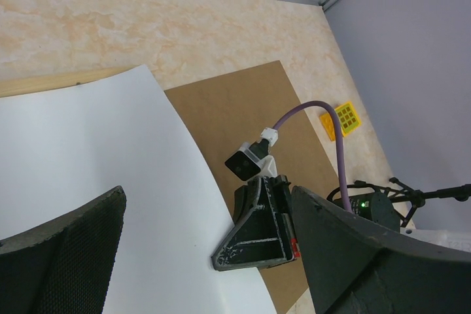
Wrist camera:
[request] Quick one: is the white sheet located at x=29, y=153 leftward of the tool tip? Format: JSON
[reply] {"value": true}
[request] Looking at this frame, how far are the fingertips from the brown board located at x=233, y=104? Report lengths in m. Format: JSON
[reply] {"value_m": 0.387}
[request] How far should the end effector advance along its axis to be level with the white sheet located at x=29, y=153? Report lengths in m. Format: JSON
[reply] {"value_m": 0.133}
